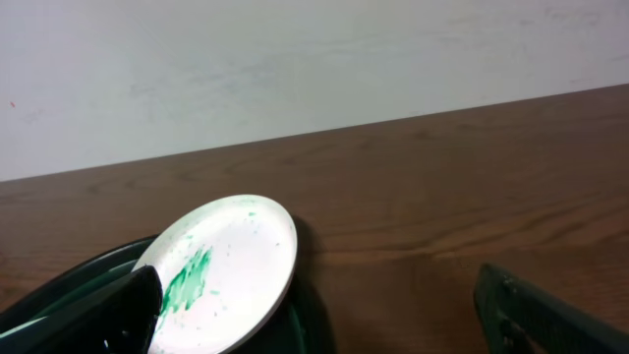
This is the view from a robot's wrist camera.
How much more forward travel do the fingers need to be level with the smeared plate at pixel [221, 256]? (in inches) A rough figure will do. Say it as you would aloud.
seven inches

Does the end effector have to travel left to line up with the smeared plate? Write 1 for yes and 0 for no.
1

